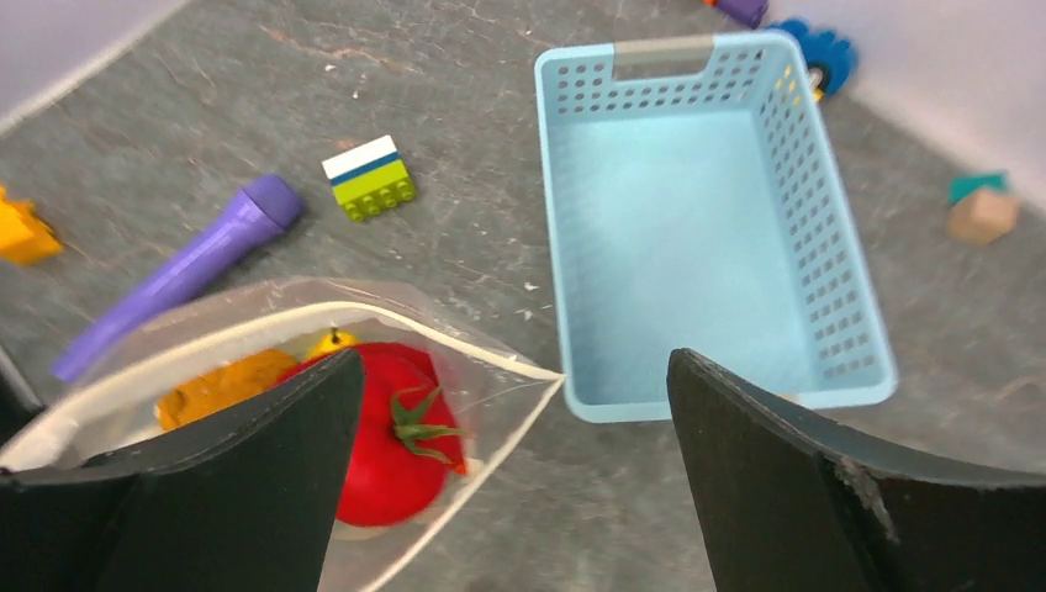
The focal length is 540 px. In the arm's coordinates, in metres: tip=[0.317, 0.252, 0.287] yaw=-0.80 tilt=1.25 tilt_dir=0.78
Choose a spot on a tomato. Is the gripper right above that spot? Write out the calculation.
Tomato: at (408, 453)
Going straight down, the gripper lands at: (530, 447)
Error right in the image ~ -0.052 m
Error up in the image ~ -0.018 m
Image right, in the arm's axes = (cos(yaw), sin(yaw)) = (cos(-0.80), sin(-0.80)) = (0.697, -0.717)
Image up, in the arm's axes = (-sin(yaw), cos(yaw)) = (0.717, 0.697)
Move = error right * image right + error up * image up = -0.052 * (0.697, -0.717) + (-0.018) * (0.717, 0.697) = (-0.049, 0.025) m
Goal = tip + move = (0.317, 0.252) + (-0.049, 0.025) = (0.268, 0.277) m
Distance to move = sqrt((-0.049)**2 + 0.025**2) = 0.055 m
Lined up (within 0.02 m)? 0.055 >= 0.02, so no
